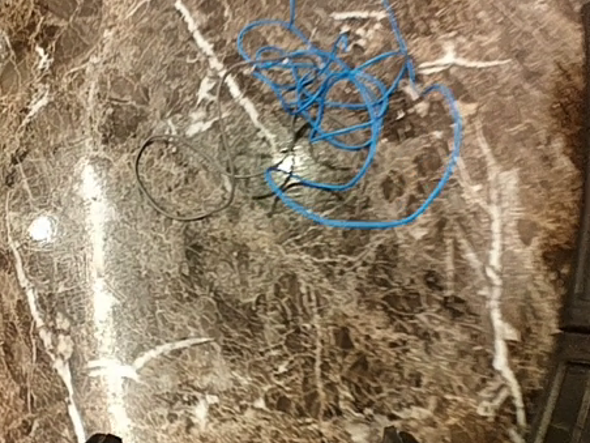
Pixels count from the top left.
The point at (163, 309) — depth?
22.5 centimeters
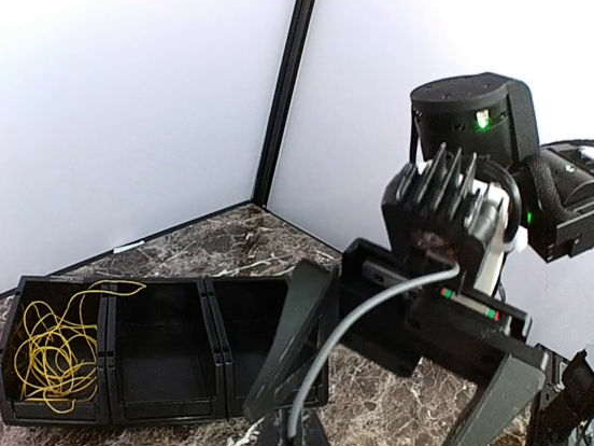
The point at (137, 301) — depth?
43.6 centimeters
